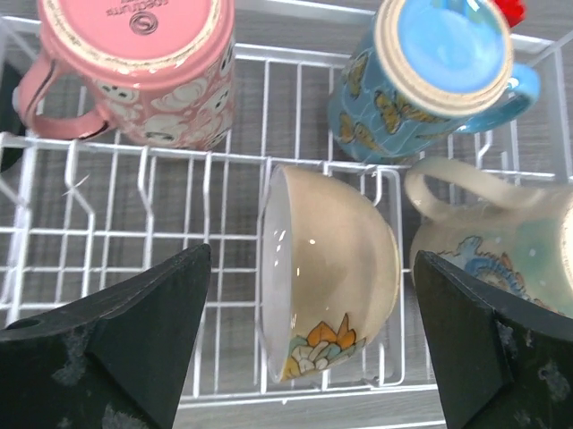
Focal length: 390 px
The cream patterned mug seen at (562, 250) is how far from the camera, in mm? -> The cream patterned mug seen at (562, 250) sits about 166 millimetres away.
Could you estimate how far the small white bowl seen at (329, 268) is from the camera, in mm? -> I'd say 165 millimetres.
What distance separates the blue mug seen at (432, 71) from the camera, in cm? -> The blue mug seen at (432, 71) sits about 19.7 centimetres away.
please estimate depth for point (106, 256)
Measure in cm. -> Estimated at 30.3 centimetres.
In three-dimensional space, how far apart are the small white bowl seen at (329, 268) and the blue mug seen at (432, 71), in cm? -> I'd say 11.8 centimetres.
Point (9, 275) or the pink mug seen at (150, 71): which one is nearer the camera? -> The pink mug seen at (150, 71) is closer.
